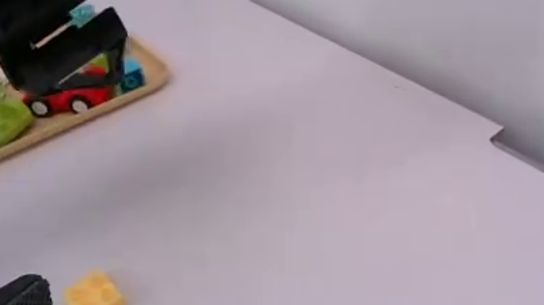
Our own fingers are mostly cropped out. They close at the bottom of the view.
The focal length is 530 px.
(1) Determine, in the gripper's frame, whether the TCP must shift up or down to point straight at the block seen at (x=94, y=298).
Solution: down
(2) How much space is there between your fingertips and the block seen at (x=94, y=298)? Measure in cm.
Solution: 33.9
